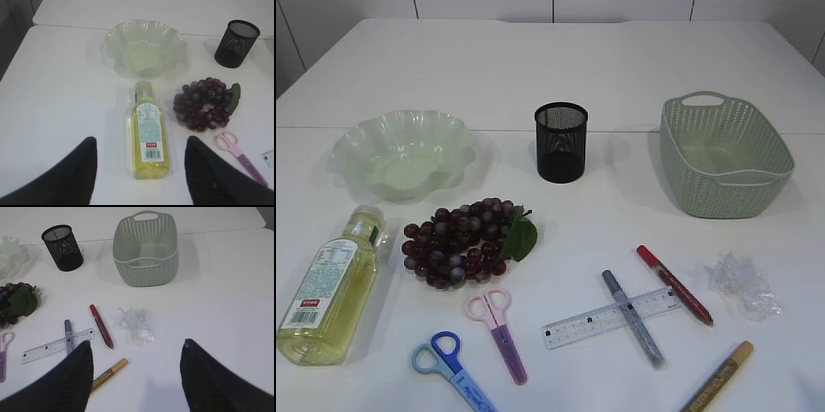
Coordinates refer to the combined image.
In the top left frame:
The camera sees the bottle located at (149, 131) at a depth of 15 inches.
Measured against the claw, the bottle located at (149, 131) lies right.
